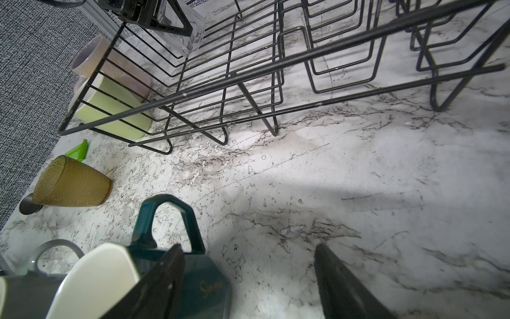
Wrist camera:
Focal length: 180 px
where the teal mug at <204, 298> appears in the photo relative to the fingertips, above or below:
Below
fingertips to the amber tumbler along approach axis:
163 mm
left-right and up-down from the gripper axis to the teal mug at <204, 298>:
Left: 29 mm, then down: 57 mm
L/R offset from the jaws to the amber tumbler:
Left: 266 mm
